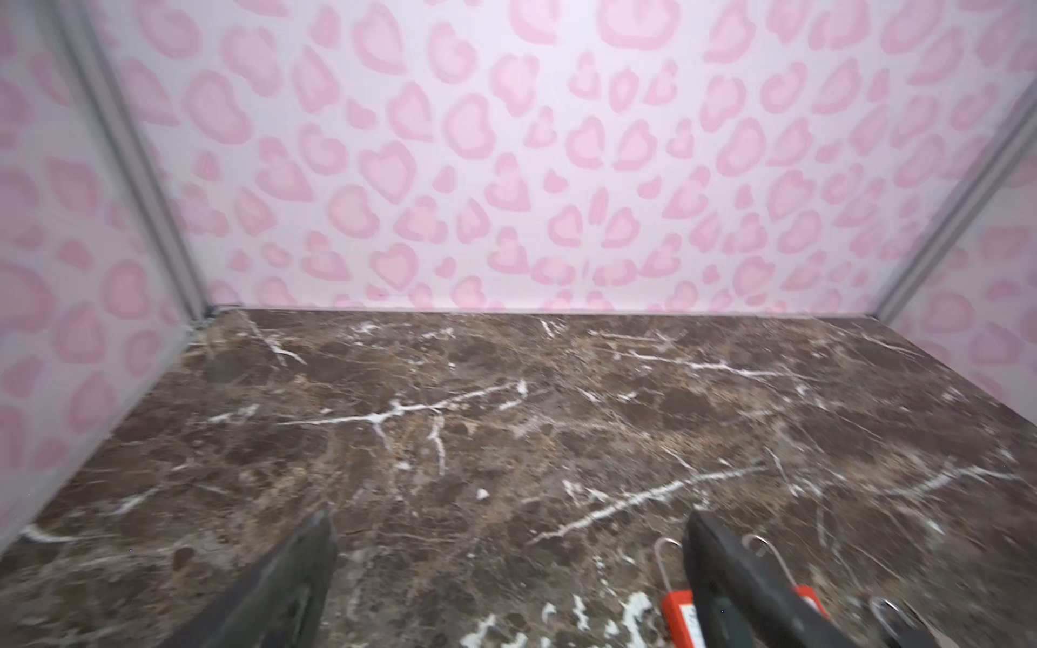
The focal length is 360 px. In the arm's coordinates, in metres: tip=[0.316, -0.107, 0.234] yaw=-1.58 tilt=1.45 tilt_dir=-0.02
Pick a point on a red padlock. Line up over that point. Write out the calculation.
Red padlock: at (675, 612)
Going straight down, the gripper lands: below the picture
Offset right in the picture ≈ 0.148 m
Offset up in the picture ≈ 0.060 m
Picture right, in the arm's axes = (cos(yaw), sin(yaw)) = (cos(-1.58), sin(-1.58)) = (-0.009, -1.000)
Picture up, in the arm's axes = (-sin(yaw), cos(yaw)) = (1.000, -0.009)
Move = offset right × picture right + offset up × picture up = 0.148 × (-0.009, -1.000) + 0.060 × (1.000, -0.009) = (0.059, -0.149) m
Goal = tip + move = (0.316, -0.107) + (0.059, -0.149) = (0.375, -0.256) m
Distance to move = √(0.059² + (-0.149)²) = 0.160 m
Lined up before the move (within 0.02 m)? 0.160 ≥ 0.02, so no
